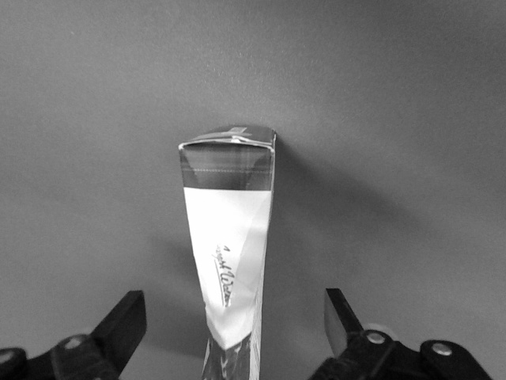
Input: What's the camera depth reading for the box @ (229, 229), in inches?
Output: approx. 5.2 inches
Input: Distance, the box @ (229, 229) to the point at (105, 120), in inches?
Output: approx. 6.6 inches
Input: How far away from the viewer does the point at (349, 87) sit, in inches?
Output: approx. 8.6 inches
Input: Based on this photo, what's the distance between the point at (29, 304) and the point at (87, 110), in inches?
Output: approx. 7.8 inches
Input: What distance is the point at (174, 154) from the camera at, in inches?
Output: approx. 9.5 inches
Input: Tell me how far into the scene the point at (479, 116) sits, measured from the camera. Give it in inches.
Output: approx. 8.4 inches
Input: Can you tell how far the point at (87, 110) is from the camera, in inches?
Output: approx. 9.4 inches
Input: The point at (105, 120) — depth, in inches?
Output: approx. 9.4 inches
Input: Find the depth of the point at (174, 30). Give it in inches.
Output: approx. 8.6 inches
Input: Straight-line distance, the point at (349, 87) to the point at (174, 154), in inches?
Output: approx. 5.5 inches
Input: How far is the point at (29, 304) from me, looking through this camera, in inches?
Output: approx. 11.5 inches
